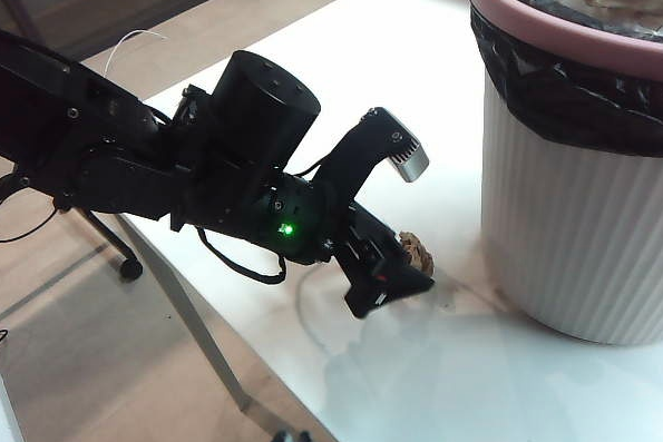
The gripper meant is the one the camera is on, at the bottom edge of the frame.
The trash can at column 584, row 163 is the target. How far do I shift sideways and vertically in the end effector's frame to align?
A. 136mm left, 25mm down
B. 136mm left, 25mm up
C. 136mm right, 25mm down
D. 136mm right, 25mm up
C
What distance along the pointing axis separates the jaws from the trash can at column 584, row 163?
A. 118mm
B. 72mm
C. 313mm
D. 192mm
D
